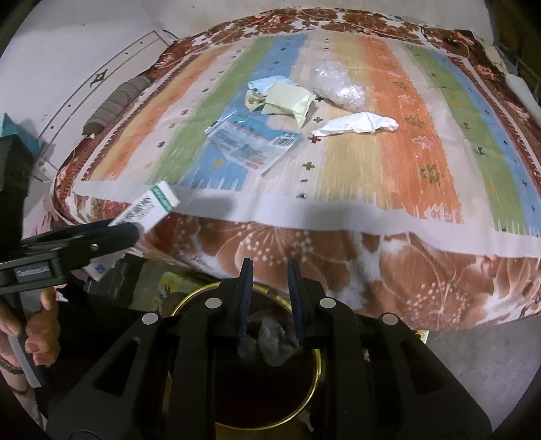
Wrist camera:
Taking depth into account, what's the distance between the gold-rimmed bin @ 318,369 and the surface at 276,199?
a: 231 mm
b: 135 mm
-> a
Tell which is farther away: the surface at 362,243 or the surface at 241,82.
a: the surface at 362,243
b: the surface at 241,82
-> b
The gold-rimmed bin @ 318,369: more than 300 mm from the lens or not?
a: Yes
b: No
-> b
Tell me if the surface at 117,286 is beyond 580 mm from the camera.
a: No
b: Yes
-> b
